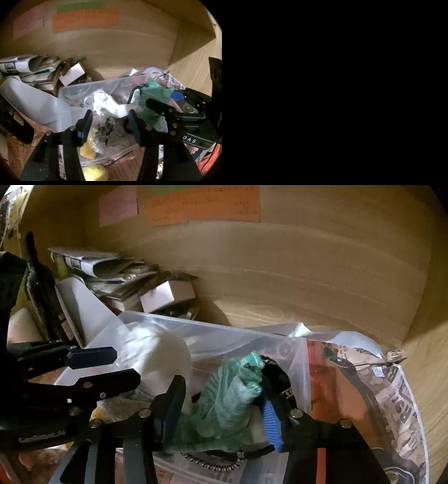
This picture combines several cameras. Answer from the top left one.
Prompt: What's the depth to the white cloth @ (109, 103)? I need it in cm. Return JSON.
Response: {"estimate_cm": 15.9}

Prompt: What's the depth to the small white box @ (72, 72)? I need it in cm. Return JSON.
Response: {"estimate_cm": 20.7}

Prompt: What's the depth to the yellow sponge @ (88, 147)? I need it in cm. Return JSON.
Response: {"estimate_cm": 12.5}

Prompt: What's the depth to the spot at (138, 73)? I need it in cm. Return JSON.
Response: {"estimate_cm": 37.2}

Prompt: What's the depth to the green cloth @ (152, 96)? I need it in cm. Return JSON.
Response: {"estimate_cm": 16.1}

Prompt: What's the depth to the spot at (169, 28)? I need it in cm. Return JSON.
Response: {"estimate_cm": 23.5}

